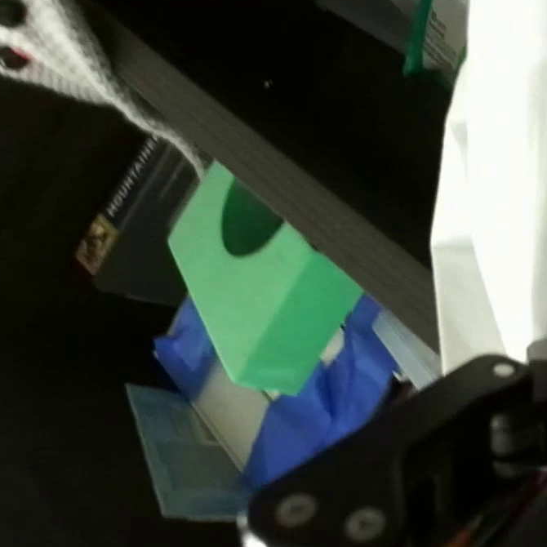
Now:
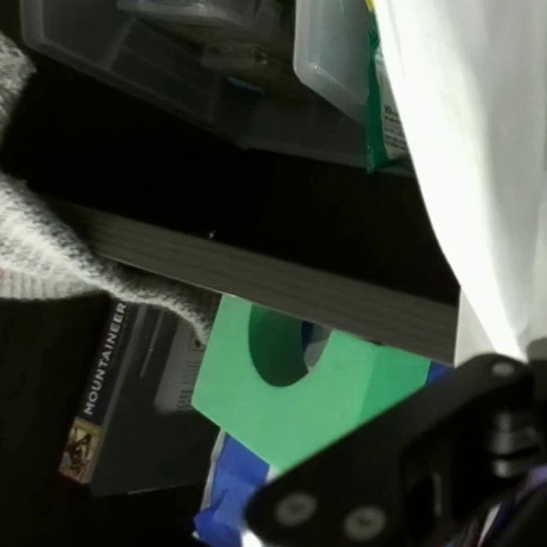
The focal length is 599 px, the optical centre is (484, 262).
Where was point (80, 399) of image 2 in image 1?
[107, 199]
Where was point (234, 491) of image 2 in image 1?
[193, 330]
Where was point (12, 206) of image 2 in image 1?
[48, 2]
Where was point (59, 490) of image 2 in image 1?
[72, 271]
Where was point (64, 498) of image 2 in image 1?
[75, 279]
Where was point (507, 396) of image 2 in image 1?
on the gripper
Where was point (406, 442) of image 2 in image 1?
on the gripper
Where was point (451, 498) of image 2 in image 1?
on the gripper
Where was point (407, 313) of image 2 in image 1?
[349, 229]
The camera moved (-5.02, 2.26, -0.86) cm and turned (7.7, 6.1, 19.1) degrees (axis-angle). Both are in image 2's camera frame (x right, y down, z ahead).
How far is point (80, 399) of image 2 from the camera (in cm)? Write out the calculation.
In image 1: (107, 199)
Lens distortion: small
Corrected for the turn = (107, 199) rotated by (-7.7, -6.1, -19.1) degrees = (22, 426)
Disparity in x = 22 - 80 = -58 px
Pixels from centre = 22 - 484 = -462 px
Depth = (focal length × move right - pixels from centre × move ahead) / disparity = (599 × (-5.02) - (-462) × (-0.86)) / (-58) = (-3006.98 - 397.32) / (-58) = -3404.3 / (-58) = 58.7 cm
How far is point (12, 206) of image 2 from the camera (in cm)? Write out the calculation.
In image 1: (48, 2)
Lens distortion: small
Corrected for the turn = (48, 2) rotated by (-7.7, -6.1, -19.1) degrees = (-94, 246)
Disparity in x = -94 - 12 = -106 px
Pixels from centre = -94 - 484 = -578 px
Depth = (focal length × move right - pixels from centre × move ahead) / disparity = (599 × (-5.02) - (-578) × (-0.86)) / (-106) = (-3006.98 - 497.08) / (-106) = -3504.06 / (-106) = 33.1 cm
